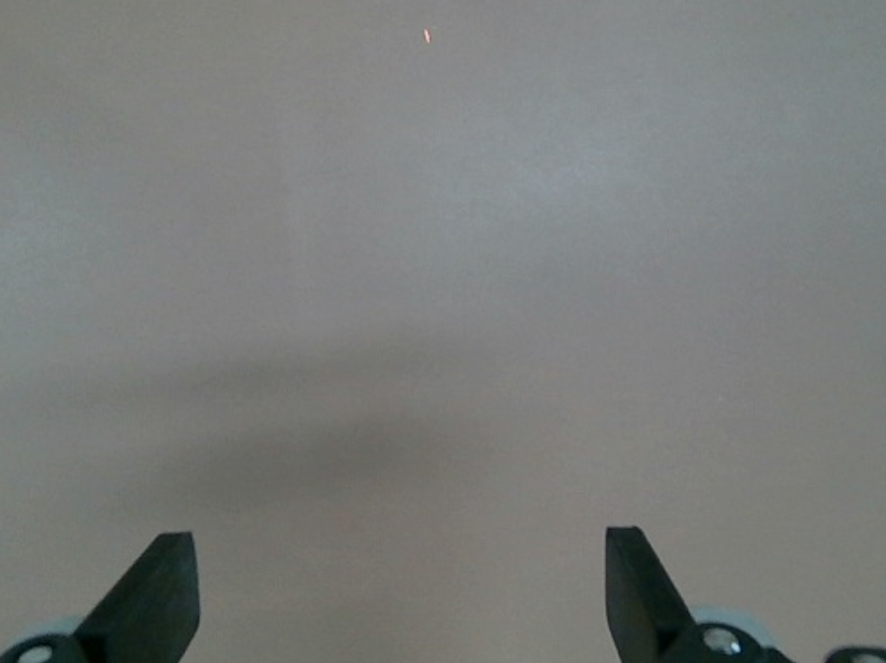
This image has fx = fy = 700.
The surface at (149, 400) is 0.0 centimeters above the table.
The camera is 61.9 centimeters above the table.
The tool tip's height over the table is 45.9 centimeters.
